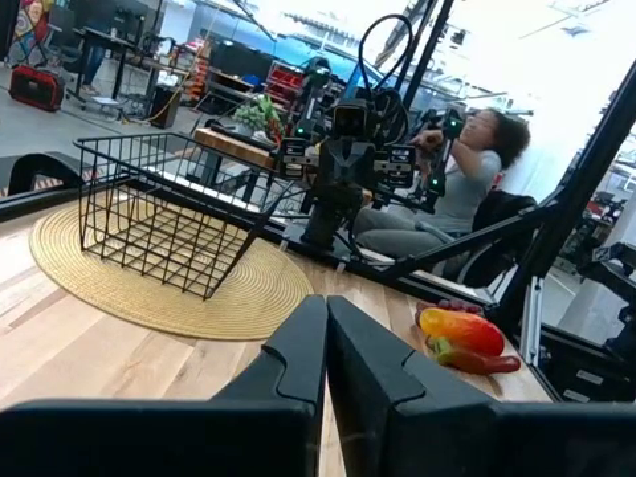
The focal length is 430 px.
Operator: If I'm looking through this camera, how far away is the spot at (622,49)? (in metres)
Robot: 3.927 metres.
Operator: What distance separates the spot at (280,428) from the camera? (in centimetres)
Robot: 3.4 centimetres.
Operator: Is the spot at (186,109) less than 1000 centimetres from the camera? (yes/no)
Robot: Yes.
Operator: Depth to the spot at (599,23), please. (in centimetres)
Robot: 406.2 centimetres.
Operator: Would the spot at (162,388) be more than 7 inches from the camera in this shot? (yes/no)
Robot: Yes.
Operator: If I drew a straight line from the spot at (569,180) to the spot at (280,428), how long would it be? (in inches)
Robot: 31.1 inches.
